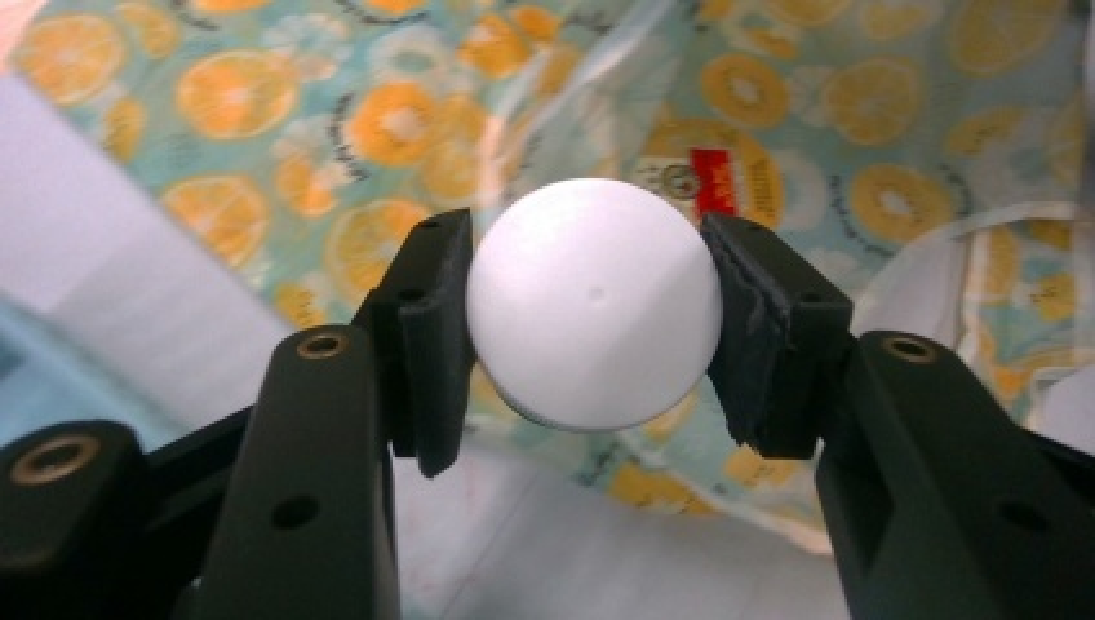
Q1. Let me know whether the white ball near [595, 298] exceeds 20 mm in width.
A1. Yep

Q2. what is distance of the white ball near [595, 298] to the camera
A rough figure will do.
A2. 0.08 m

